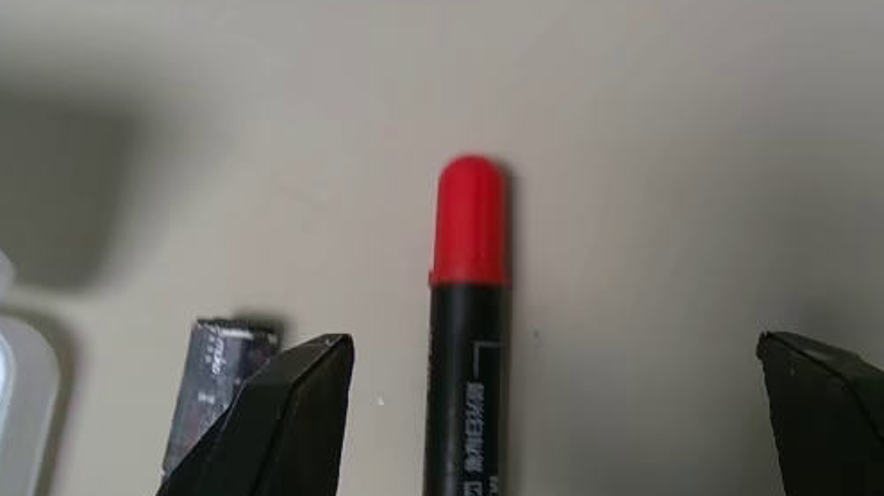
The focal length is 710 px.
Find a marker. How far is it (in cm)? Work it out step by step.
Location: (467, 279)
Edges: (427, 385), (501, 388)
Size in the image = √((501 − 427)² + (388 − 385)²) = 74 px
Physical size ≈ 1.7 cm
Depth = focal length × physical size ÷ size in the image = 710 × 1.7 ÷ 74 = 16.3 cm
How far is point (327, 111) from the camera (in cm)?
18.6
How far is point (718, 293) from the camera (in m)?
0.17
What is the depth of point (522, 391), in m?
0.18
